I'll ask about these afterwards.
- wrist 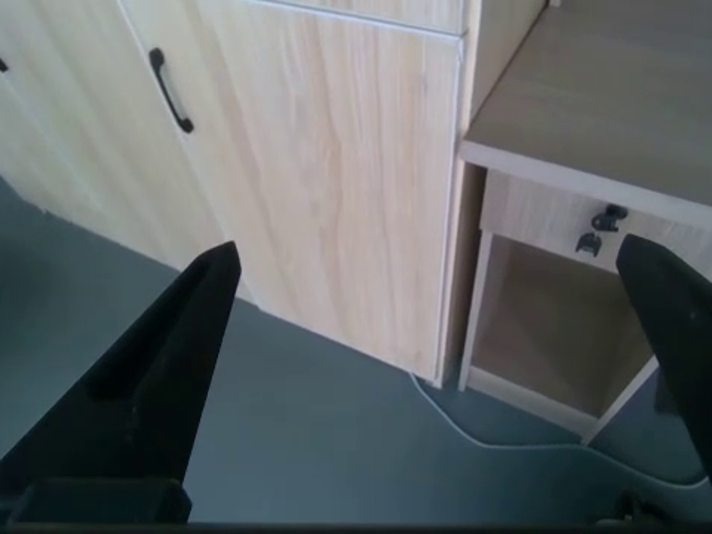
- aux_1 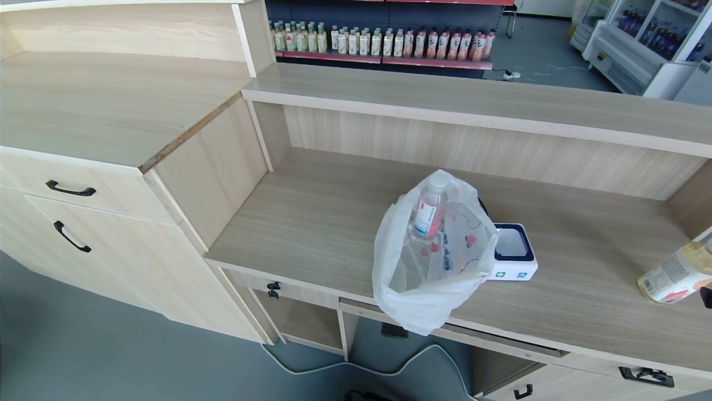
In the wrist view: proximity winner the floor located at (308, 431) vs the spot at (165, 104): spot at (165, 104)
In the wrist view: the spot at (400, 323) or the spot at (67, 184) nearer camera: spot at (400, 323)
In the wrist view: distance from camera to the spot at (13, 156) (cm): 121.5
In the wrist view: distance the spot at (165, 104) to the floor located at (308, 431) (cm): 71.7
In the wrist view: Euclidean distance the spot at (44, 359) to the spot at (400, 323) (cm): 93.0
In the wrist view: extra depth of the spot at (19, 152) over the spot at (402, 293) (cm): 37.4
